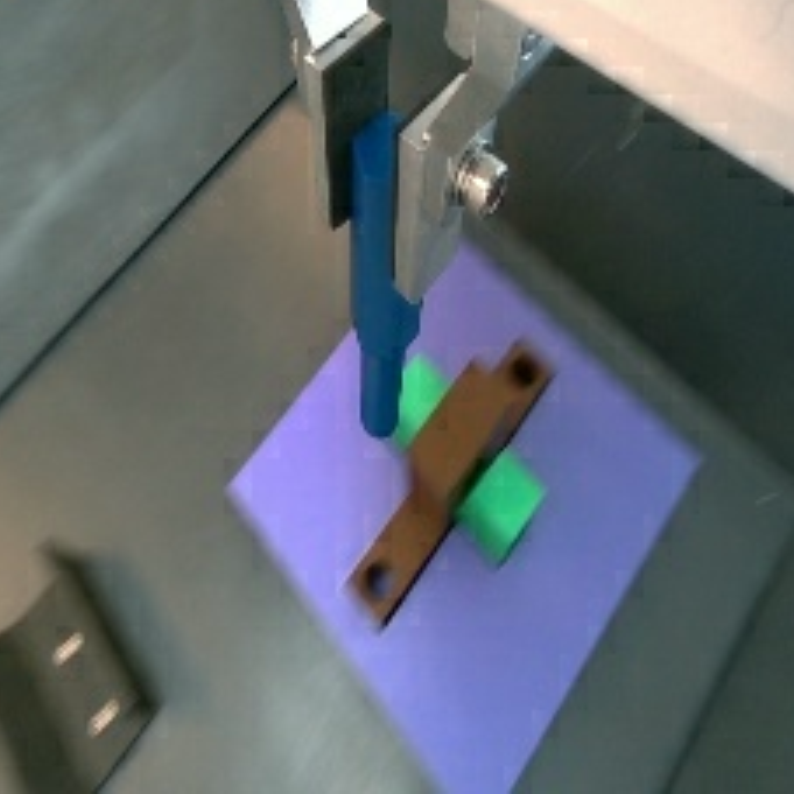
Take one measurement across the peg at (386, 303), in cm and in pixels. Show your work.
Real size ~ 9.5 cm
Edges: (386, 113), (386, 435)
Size in pixels = 435 - 113 = 322 px
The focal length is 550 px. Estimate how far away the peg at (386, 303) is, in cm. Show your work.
Distance from the camera = focal length * real size / size in pixels = 550 * 9.5 / 322 = 16.2 cm
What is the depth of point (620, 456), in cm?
36.9
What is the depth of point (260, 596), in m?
0.418
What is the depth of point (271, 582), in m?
0.420
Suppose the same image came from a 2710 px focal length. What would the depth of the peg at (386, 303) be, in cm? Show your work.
Distance from the camera = focal length * real size / size in pixels = 2710 * 9.5 / 322 = 80.0 cm
